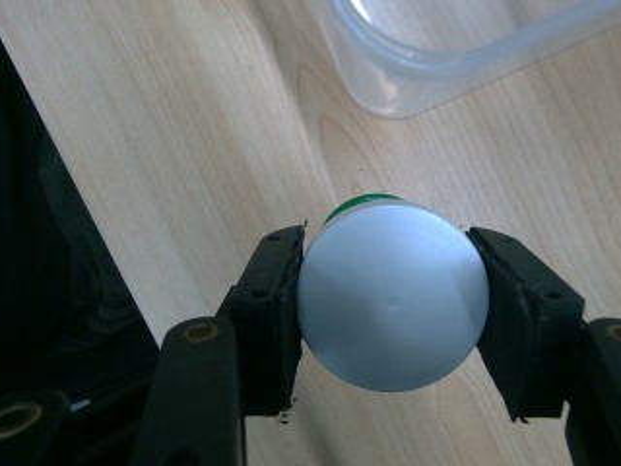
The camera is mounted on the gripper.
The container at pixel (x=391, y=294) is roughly 3.8 cm across.
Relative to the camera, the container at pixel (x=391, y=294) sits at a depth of 8.4 cm.
